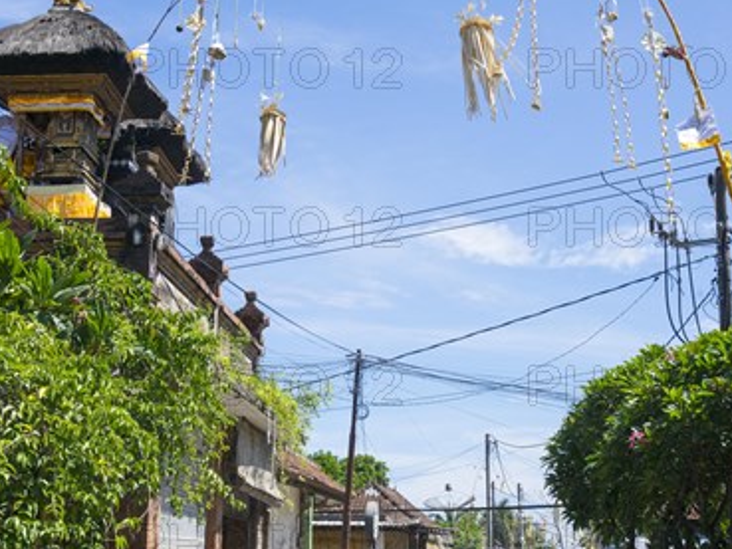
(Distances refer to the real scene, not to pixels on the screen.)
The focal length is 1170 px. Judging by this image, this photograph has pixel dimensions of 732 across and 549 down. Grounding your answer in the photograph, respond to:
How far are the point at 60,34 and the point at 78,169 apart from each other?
176cm

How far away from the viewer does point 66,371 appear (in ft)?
25.0

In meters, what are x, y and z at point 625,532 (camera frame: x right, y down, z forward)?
(3.84, 3.82, 17.43)

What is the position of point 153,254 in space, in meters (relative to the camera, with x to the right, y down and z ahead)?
(-2.45, -0.23, 13.41)

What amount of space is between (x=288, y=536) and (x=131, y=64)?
39.9ft

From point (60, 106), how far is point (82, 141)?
20.5 inches

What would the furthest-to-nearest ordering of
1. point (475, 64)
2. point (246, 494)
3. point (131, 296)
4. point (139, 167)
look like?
point (246, 494) > point (139, 167) > point (131, 296) > point (475, 64)

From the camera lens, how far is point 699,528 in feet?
56.4

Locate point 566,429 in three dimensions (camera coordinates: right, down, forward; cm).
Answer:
(335, 259, 1972)

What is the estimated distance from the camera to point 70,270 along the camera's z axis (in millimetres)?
9182

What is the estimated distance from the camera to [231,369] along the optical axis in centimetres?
1381

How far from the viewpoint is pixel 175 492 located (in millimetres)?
10024

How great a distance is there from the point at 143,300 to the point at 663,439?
7846 mm

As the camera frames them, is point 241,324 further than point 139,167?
Yes

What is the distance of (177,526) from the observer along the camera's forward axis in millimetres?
14456

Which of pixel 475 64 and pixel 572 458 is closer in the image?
pixel 475 64

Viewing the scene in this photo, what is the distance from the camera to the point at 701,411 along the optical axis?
1436 cm

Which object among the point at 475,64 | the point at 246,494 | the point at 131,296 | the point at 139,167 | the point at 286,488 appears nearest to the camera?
the point at 475,64

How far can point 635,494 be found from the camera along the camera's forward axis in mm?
16136

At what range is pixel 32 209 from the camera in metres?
10.0

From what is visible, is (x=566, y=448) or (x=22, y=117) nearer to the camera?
(x=22, y=117)

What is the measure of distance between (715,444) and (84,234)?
8.77 m

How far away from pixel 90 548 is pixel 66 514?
0.32m
